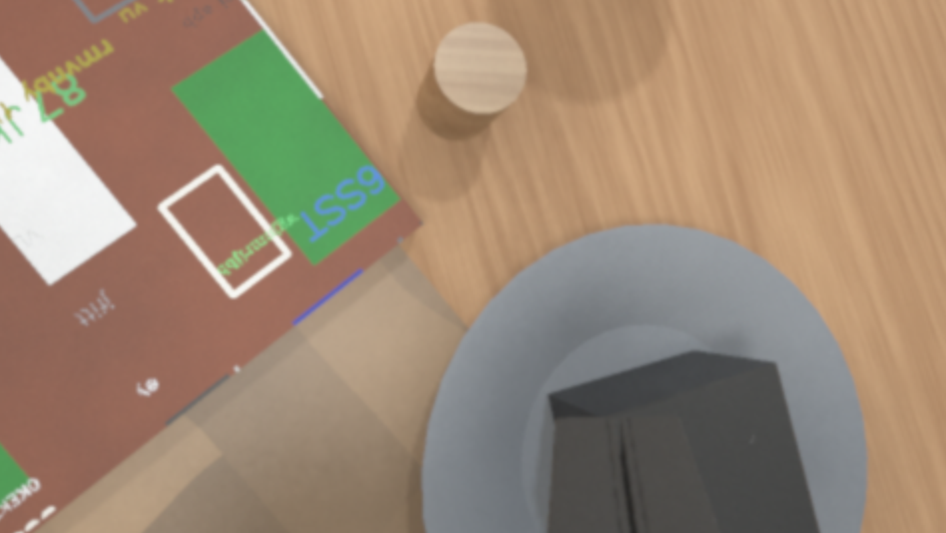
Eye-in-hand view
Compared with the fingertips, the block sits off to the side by 0.037m to the right.
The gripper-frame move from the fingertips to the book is 0.143m to the left, 0.035m up and 0.099m forward.
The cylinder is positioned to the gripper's left.
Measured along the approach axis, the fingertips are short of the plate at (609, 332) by 0.132m.
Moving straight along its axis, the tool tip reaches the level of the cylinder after 0.113m.
